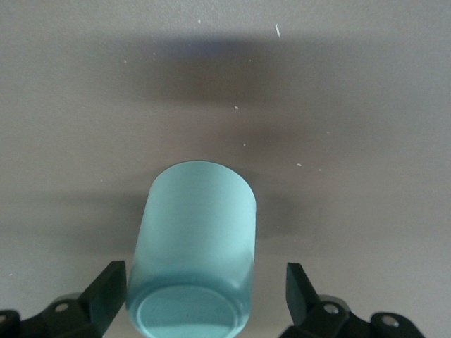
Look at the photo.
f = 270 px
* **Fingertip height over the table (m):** 0.037
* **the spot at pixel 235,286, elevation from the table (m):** 0.077
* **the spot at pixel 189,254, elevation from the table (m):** 0.071
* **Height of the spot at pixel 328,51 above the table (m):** 0.000
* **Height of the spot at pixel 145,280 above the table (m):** 0.078
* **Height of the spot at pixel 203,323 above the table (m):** 0.081
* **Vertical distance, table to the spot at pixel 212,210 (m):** 0.041
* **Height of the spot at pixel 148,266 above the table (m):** 0.073
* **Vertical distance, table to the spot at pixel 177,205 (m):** 0.038
